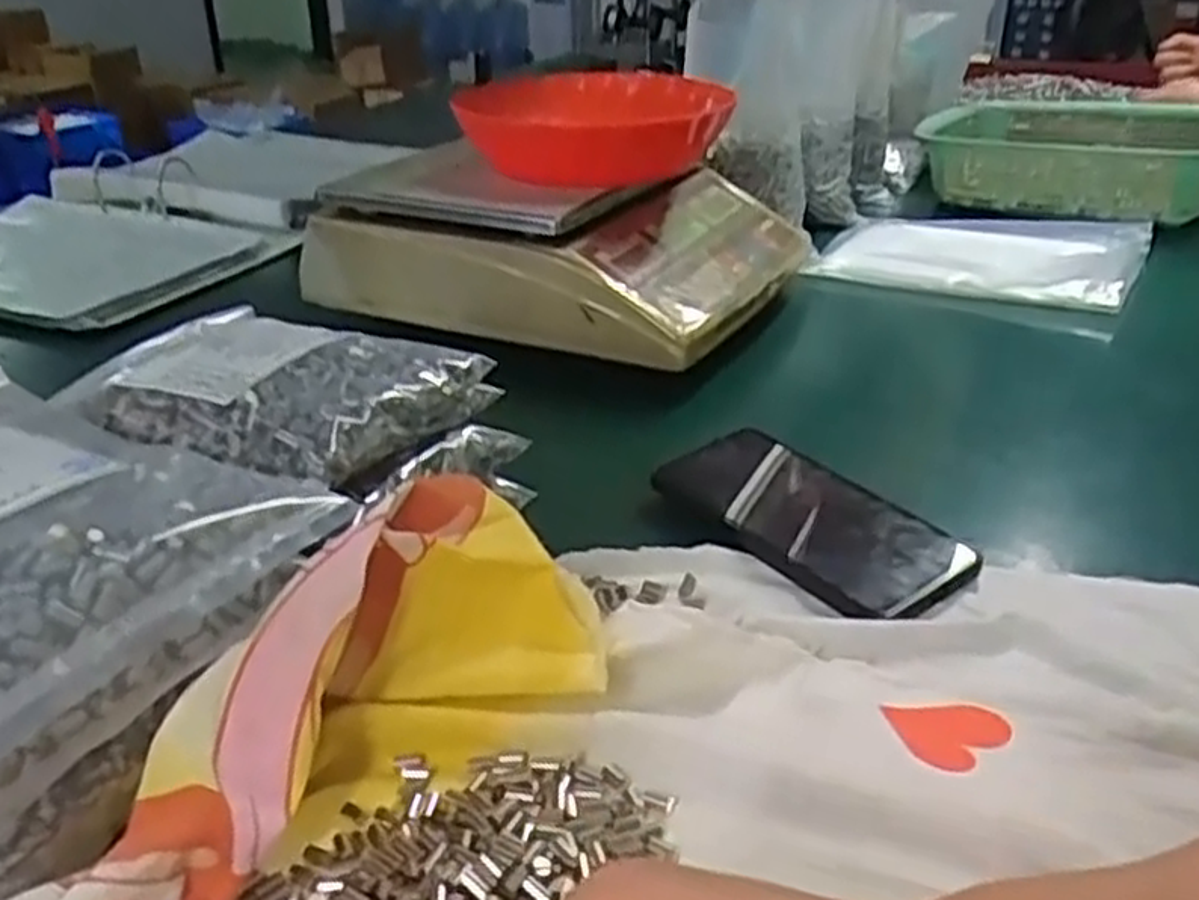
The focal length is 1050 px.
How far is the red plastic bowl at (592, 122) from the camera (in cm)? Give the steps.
Edges: (453, 115), (735, 108)
Real span across the view ≈ 21.7 cm
Apparent span = √((735 - 453)² + (115 - 108)²) = 282 px
Depth = focal length · real span / apparent span = 1050 · 21.7 / 282 = 80.8 cm
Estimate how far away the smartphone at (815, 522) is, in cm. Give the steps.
Edges: (684, 453), (945, 598)
Real span across the view ≈ 15.1 cm
Apparent span = √((945 - 684)² + (598 - 453)²) = 299 px
Depth = focal length · real span / apparent span = 1050 · 15.1 / 299 = 53.0 cm
